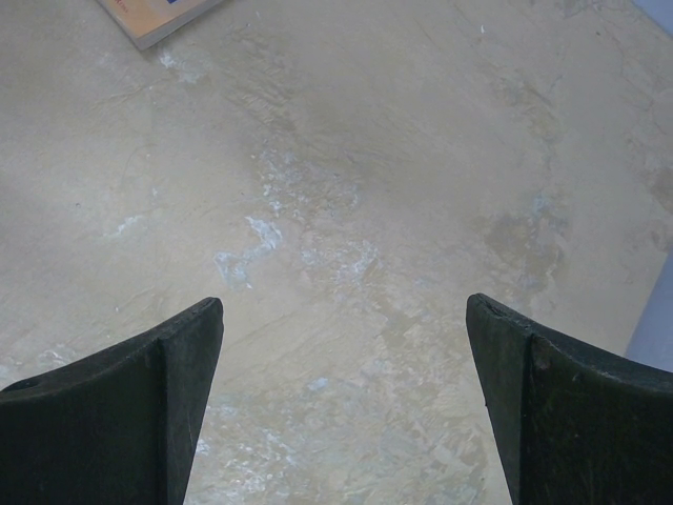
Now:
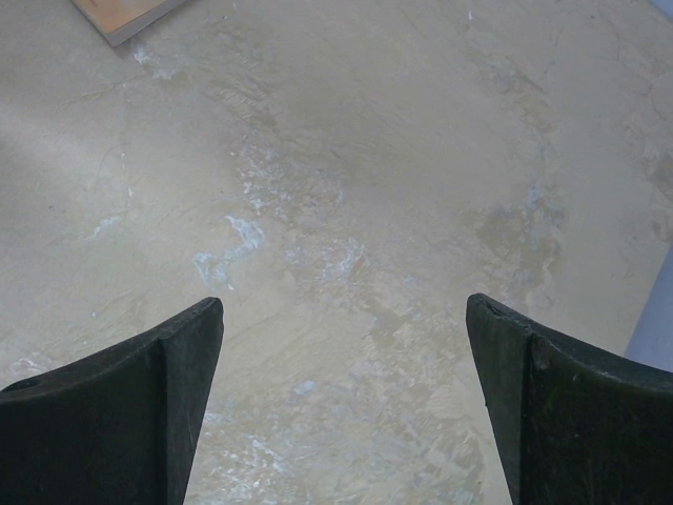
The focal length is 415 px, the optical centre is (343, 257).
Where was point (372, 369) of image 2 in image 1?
[383, 368]
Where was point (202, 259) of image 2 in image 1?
[222, 258]
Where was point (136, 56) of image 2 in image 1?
[162, 60]
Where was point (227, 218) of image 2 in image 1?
[247, 218]
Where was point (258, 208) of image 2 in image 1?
[276, 210]
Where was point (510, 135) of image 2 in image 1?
[518, 145]
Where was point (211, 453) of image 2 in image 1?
[227, 446]
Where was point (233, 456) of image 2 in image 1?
[249, 448]
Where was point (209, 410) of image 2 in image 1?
[225, 405]
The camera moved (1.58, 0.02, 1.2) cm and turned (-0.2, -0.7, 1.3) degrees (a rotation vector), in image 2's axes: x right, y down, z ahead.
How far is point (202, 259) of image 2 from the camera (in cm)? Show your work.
Match in image 1: (222, 258)
Lens distortion: small
Corrected for the turn = (222, 258) rotated by (0.2, 0.7, -1.3) degrees = (228, 259)
Parallax in x = 228 - 202 = 26 px
Pixels from centre = 228 - 343 = -115 px
Depth = (focal length * move right - pixels from centre * move ahead) / parallax = (415 * 1.58 - (-115) * 1.2) / 26 = (655.7 - (-138)) / 26 = 793.7 / 26 = 30.5 cm
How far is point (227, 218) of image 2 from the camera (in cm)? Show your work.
Match in image 1: (247, 218)
Lens distortion: small
Corrected for the turn = (247, 218) rotated by (0.2, 0.7, -1.3) degrees = (251, 219)
Parallax in x = 251 - 227 = 24 px
Pixels from centre = 251 - 343 = -92 px
Depth = (focal length * move right - pixels from centre * move ahead) / parallax = (415 * 1.58 - (-92) * 1.2) / 24 = (655.7 - (-110.4)) / 24 = 766.1 / 24 = 31.9 cm
